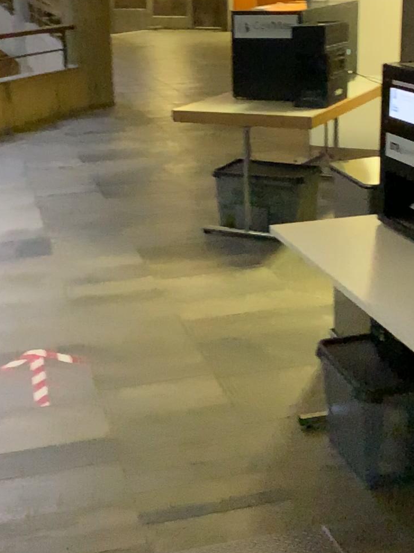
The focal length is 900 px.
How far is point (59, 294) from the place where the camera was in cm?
432

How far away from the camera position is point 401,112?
2674 mm

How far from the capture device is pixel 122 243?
16.2 ft

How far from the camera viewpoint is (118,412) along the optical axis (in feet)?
10.7

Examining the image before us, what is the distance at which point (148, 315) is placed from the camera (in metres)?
4.07

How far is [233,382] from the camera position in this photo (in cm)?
346

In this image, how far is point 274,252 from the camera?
15.6 feet

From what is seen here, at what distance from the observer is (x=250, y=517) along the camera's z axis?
2.64m

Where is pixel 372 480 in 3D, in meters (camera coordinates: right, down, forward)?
(0.50, 0.61, 2.79)

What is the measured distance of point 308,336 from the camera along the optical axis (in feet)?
12.7
